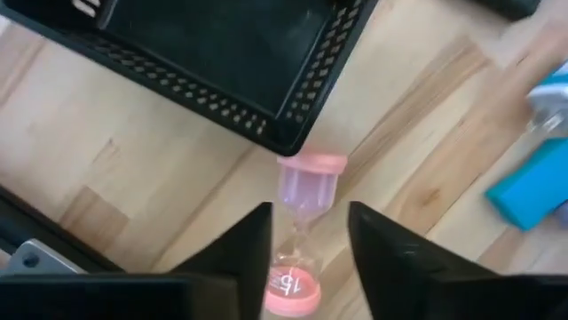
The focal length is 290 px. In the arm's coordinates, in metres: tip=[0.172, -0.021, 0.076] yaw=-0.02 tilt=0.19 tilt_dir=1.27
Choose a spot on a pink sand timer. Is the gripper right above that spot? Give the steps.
Pink sand timer: pixel (311, 172)
Where the gripper would land: (298, 179)
Error right in the image ≈ 0.007 m
Error up in the image ≈ 0.004 m
Image right, in the arm's axes = (cos(yaw), sin(yaw)) = (cos(-0.02), sin(-0.02)) = (1.000, -0.020)
Image up, in the arm's axes = (-sin(yaw), cos(yaw)) = (0.020, 1.000)
Move = error right × image right + error up × image up = 0.007 × (1.000, -0.020) + 0.004 × (0.020, 1.000) = (0.007, 0.004) m
Target = tip + move = (0.172, -0.021) + (0.007, 0.004) = (0.179, -0.017) m
Length of the move = √(0.007² + 0.004²) = 0.008 m
Lined up (within 0.02 m)? 0.008 < 0.02, so yes
